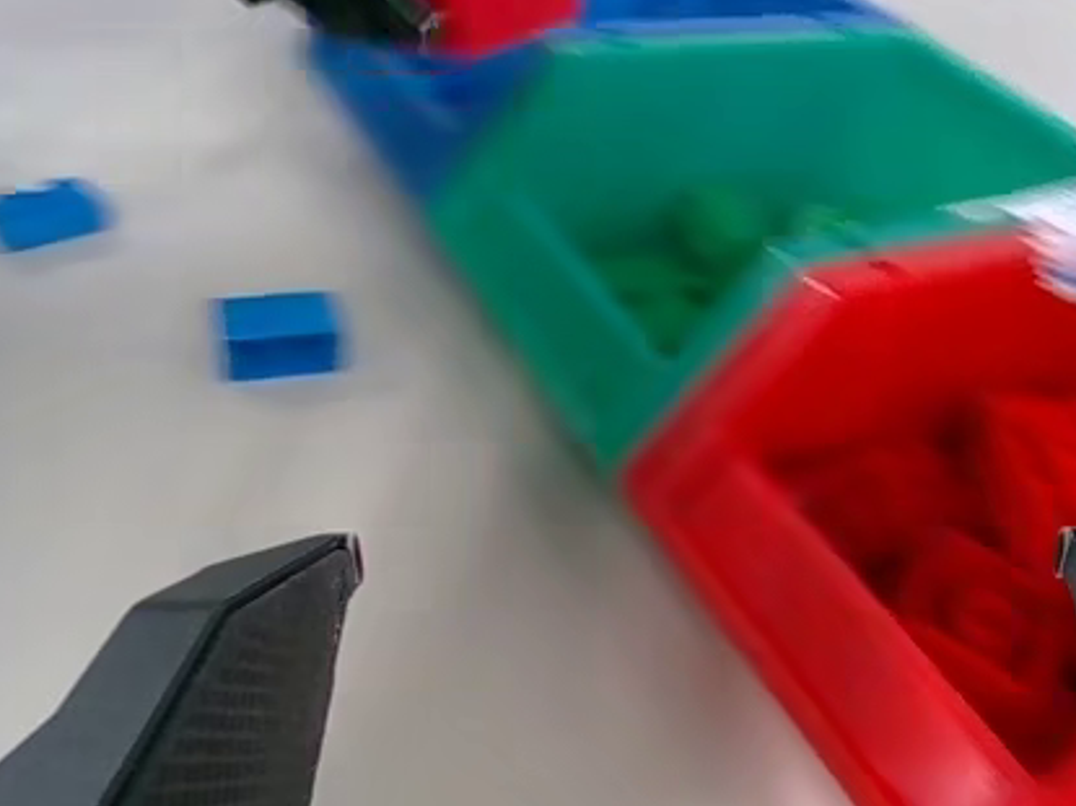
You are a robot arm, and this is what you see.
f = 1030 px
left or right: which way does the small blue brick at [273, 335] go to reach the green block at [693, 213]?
Right
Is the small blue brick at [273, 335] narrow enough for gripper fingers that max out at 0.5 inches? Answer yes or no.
No
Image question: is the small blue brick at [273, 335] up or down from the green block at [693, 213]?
Down
